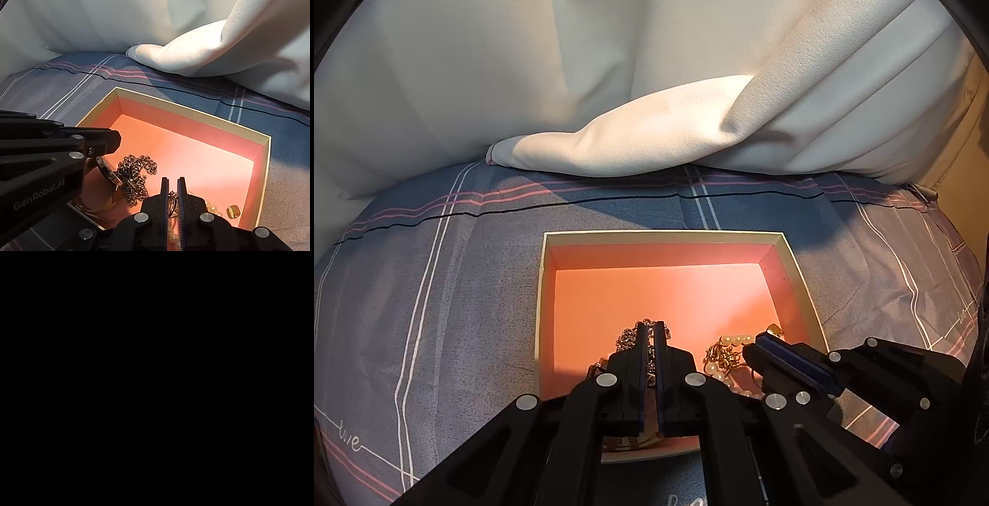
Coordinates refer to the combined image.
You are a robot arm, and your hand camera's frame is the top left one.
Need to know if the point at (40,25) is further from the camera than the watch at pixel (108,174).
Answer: yes
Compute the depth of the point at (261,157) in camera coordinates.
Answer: 16.6 centimeters
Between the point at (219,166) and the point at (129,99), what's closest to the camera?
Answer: the point at (219,166)
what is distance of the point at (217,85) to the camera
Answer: 30.1 centimeters
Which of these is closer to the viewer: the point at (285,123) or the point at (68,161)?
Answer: the point at (68,161)
